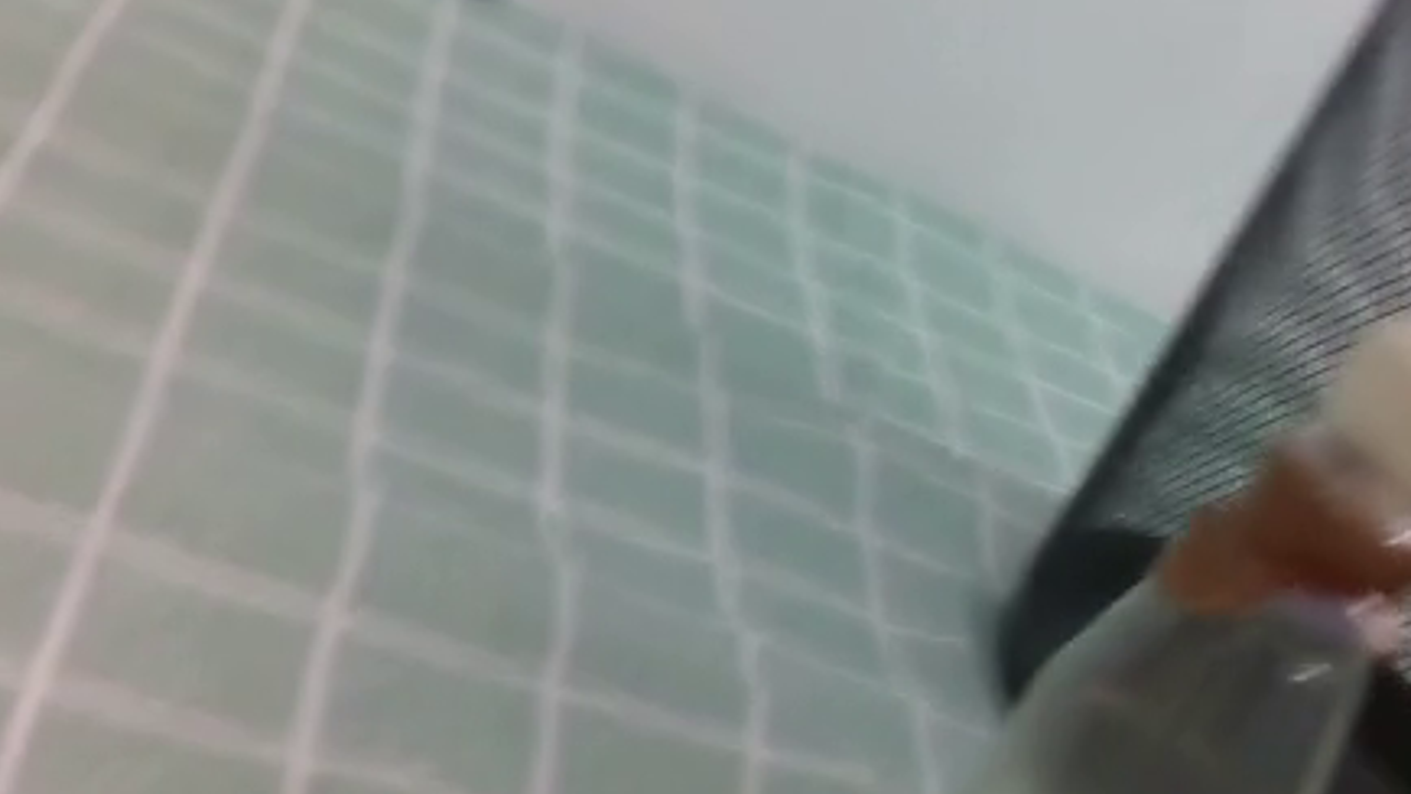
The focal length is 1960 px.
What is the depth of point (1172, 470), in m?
0.515
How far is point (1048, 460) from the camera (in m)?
0.666
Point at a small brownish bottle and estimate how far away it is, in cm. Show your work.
Location: (1149, 789)
Opposite edges: (1087, 635), (1322, 793)
Size in the image = √((1322 − 1087)² + (793 − 635)²) = 283 px
True size ≈ 5.7 cm
Depth = focal length × true size / size in the image = 1960 × 5.7 / 283 = 39.5 cm
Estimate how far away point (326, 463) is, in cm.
45.0
